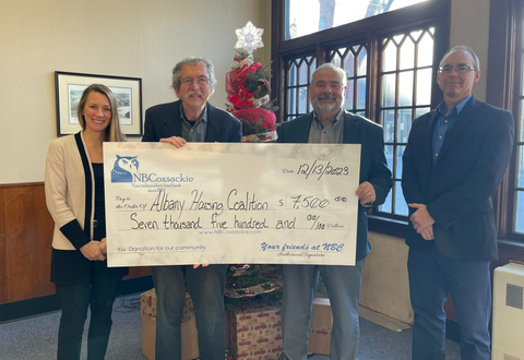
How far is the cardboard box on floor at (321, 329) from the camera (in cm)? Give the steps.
Opposite edges: (323, 297), (318, 354)
Actual size ≈ 34.6 cm
Apparent size = √((323 - 318)² + (354 - 297)²) = 57 px
Focal length ≈ 400 px
Depth = focal length · actual size / apparent size = 400 · 34.6 / 57 = 242.8 cm
